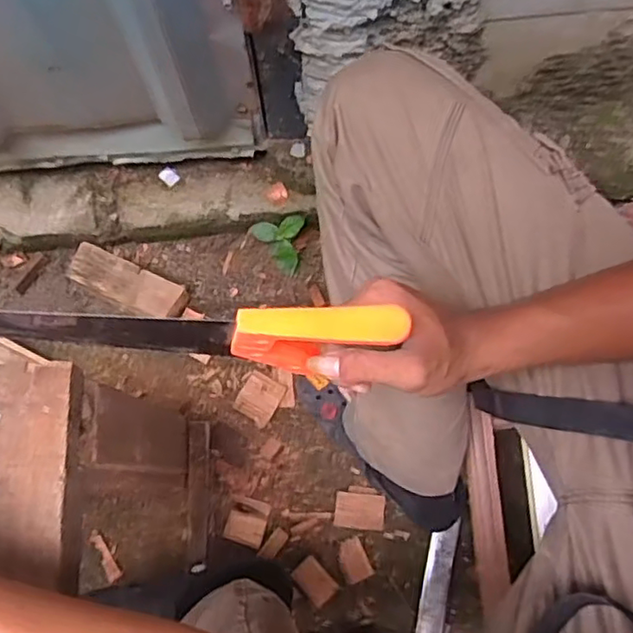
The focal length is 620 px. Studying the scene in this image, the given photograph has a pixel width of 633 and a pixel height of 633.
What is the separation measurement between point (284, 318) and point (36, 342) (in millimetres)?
599

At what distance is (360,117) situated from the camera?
471 mm

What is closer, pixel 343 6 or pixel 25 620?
pixel 25 620

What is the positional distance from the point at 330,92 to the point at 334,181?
0.070 m

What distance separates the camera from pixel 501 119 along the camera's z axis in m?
0.483

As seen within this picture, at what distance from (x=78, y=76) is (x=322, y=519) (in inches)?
22.95

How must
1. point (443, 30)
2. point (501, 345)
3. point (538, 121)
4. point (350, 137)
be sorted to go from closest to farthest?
point (501, 345) → point (350, 137) → point (443, 30) → point (538, 121)

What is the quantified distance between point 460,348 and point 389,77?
0.224 m

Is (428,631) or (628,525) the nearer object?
(628,525)

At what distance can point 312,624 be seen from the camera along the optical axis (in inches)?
29.28

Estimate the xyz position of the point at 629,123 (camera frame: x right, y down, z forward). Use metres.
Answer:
(0.410, -0.253, 0.809)

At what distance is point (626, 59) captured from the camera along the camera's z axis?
716 millimetres

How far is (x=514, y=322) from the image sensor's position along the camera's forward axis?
0.408 meters

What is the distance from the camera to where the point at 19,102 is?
665mm

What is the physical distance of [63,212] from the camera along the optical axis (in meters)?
0.826

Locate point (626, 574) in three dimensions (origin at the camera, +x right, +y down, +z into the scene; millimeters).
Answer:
(198, 165, 395)

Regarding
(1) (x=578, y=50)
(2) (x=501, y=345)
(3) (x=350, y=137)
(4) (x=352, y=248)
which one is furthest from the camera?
(1) (x=578, y=50)

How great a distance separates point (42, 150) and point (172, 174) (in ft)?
0.527

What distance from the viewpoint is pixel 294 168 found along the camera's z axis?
0.810 meters

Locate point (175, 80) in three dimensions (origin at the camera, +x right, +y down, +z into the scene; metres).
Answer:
(-0.148, -0.248, 0.651)

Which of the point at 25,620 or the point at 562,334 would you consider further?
the point at 562,334

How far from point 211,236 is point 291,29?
341mm

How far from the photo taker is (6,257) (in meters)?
0.869
